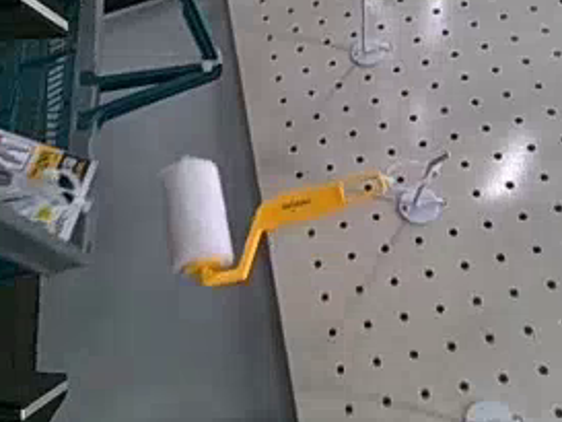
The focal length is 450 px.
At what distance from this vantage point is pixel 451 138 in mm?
403

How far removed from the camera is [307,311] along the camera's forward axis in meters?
0.370

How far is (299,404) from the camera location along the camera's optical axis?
0.345 m

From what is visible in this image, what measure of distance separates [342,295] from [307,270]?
36 mm

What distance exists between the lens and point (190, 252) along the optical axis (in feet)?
0.984

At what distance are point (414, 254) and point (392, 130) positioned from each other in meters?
0.120

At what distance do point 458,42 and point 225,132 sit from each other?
0.837 ft

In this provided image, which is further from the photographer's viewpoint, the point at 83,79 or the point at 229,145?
the point at 229,145

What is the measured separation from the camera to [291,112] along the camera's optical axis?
44.3 cm

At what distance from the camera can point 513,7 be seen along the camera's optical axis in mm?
435

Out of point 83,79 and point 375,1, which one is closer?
point 83,79

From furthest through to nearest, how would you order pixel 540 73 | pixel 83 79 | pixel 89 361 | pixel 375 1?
pixel 375 1, pixel 89 361, pixel 540 73, pixel 83 79

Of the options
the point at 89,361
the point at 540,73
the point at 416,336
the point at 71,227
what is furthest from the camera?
the point at 89,361

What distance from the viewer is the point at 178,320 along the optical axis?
42.6cm

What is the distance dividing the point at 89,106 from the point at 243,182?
0.537 ft

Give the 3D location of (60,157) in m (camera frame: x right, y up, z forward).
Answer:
(-0.160, 0.039, 0.324)

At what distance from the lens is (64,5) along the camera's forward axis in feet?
1.401

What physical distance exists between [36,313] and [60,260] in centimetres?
21.3

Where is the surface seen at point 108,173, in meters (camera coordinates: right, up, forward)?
(-0.193, 0.042, 0.500)

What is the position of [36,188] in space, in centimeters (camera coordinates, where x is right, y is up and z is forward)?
(-16.7, 1.6, 30.5)

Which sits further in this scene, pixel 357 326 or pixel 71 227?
pixel 357 326

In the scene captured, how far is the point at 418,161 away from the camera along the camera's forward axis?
15.60 inches

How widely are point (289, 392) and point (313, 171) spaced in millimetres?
196
